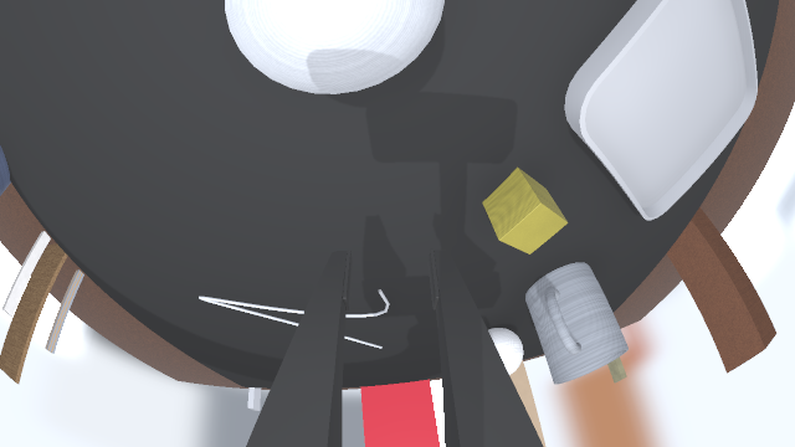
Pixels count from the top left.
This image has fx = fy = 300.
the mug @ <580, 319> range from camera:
0.22 m.
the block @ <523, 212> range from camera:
0.15 m.
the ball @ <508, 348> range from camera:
0.31 m.
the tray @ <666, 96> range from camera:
0.13 m.
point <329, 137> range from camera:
0.14 m.
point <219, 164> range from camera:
0.14 m.
